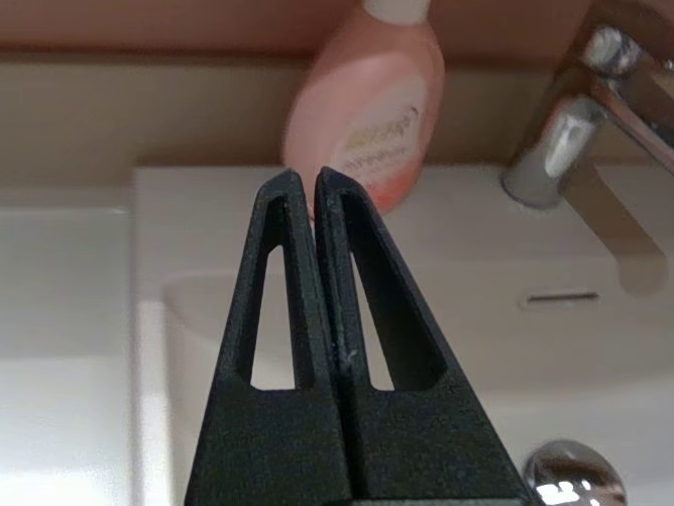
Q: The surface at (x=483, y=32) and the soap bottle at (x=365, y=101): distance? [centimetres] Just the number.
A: 14.0
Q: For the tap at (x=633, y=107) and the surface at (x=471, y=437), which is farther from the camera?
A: tap at (x=633, y=107)
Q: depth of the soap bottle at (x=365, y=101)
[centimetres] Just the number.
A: 38.7
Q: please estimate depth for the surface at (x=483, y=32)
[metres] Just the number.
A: 0.475
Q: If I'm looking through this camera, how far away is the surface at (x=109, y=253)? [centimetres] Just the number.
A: 48.7
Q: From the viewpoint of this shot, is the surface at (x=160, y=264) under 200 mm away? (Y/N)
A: N.
